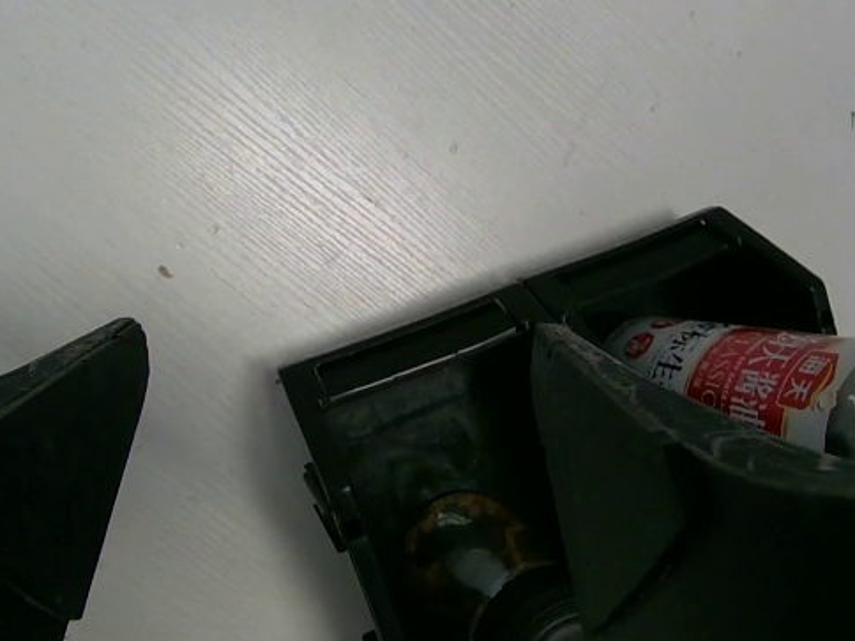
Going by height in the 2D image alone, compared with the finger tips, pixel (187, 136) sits higher.
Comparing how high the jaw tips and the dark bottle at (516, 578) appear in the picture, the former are higher.
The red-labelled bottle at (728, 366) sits 18 cm from the gripper's fingertips.
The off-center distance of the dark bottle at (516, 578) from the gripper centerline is 7 cm to the right.
